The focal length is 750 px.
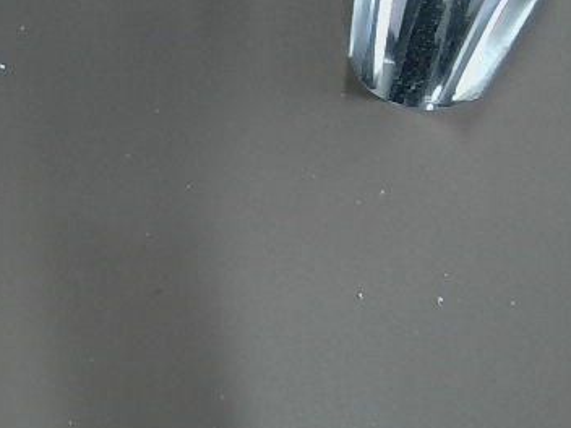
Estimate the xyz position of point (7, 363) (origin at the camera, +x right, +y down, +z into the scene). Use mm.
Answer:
(-149, 81, 397)

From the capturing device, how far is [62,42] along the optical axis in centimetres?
38.7

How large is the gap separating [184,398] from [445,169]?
18.1 cm

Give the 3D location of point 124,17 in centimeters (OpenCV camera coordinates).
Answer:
(-8.5, -10.4, 38.6)

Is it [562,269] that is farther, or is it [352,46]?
[562,269]

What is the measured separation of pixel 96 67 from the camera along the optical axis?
0.388m

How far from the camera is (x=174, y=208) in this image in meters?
0.392

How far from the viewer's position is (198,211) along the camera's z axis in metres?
0.393

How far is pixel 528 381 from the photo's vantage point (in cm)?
39.9

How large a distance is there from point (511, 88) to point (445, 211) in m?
0.071

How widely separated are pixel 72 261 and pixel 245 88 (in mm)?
130

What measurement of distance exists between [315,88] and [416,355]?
0.148 m

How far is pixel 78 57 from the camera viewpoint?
38.7 centimetres

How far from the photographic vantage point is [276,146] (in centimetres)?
39.1

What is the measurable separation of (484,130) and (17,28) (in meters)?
0.250

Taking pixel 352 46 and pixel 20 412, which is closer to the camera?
pixel 352 46

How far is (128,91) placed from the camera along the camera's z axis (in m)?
0.388

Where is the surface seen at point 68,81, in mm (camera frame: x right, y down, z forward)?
(-115, -70, 388)

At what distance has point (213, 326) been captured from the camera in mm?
396

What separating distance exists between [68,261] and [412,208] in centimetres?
18.3
